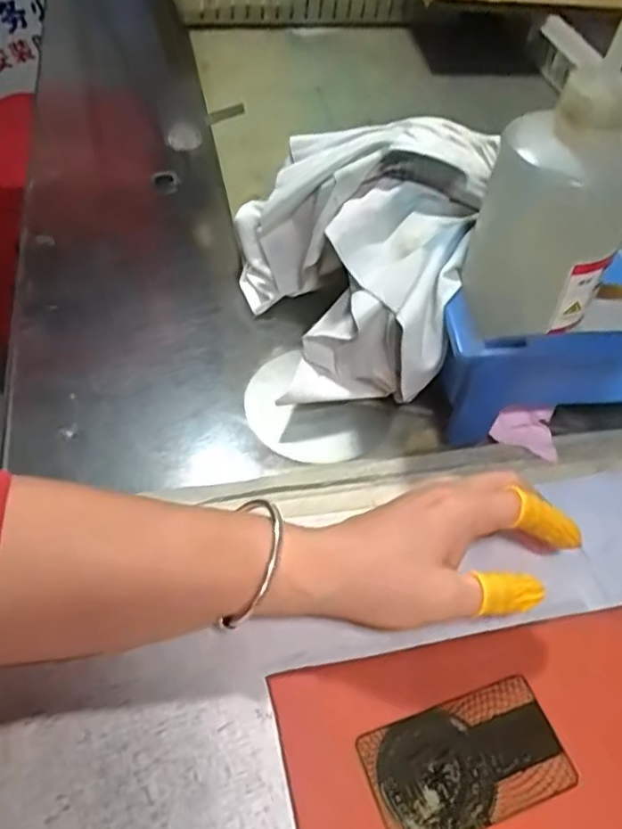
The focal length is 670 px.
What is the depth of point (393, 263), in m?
0.357
